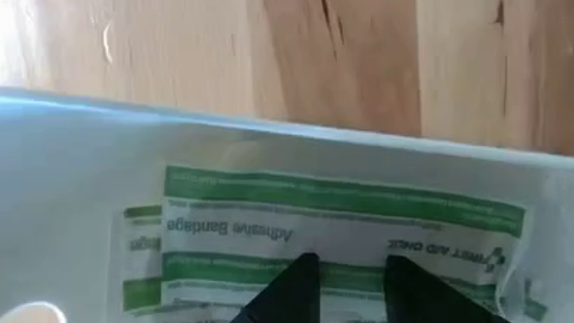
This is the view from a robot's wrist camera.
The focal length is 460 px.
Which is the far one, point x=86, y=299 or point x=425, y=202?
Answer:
Point x=86, y=299 is further away.
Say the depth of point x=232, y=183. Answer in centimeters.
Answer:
Point x=232, y=183 sits about 11.5 centimeters away.
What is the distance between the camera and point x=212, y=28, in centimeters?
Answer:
I'd estimate 13.0 centimeters.
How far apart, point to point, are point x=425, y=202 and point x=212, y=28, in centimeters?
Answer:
It's about 7.5 centimeters.
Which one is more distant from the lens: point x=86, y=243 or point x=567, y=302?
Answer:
It's point x=86, y=243.
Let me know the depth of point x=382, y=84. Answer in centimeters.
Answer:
Point x=382, y=84 sits about 11.5 centimeters away.
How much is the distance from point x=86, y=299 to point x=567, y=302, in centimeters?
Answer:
It's about 12.7 centimeters.
